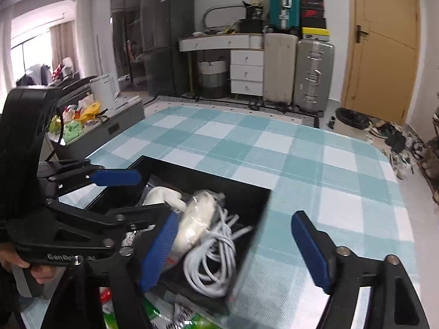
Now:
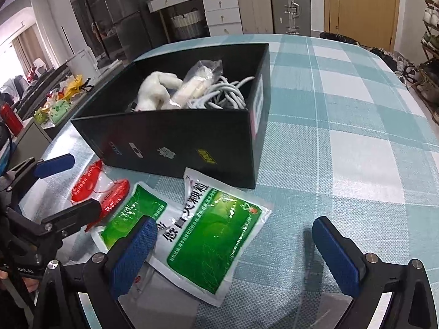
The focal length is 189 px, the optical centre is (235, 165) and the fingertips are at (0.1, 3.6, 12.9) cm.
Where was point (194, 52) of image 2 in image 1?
[200, 173]
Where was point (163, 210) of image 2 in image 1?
[157, 316]
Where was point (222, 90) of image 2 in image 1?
[218, 239]
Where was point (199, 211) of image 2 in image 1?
out of view
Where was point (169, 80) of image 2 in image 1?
[173, 202]
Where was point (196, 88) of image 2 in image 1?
[195, 234]
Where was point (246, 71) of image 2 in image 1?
[248, 206]
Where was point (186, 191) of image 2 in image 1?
[176, 311]
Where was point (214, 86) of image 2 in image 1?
[212, 233]
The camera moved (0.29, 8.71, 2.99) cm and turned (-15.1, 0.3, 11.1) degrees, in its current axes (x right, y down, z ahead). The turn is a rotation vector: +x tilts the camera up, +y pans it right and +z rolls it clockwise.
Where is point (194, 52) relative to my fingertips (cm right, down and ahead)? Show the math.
In image 1: (200, 173)
Lens distortion: too large to triangulate
Depth ~ 17.5 cm
Right of the camera ~ -4.4 cm
Down from the camera ~ -12.4 cm
Offset = (right, down, depth) - fingertips = (-4.4, -12.4, 17.5) - (0.1, 3.6, 12.9) = (-4.5, -16.0, 4.6) cm
Between the fingers? no
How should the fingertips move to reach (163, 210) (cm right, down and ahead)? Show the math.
In image 1: (157, 316)
Lens distortion: too large to triangulate
Depth ~ 13.4 cm
Right of the camera ~ -5.5 cm
Down from the camera ~ 3.4 cm
Offset = (right, down, depth) - fingertips = (-5.5, 3.4, 13.4) - (0.1, 3.6, 12.9) = (-5.6, -0.2, 0.5) cm
Between the fingers? no
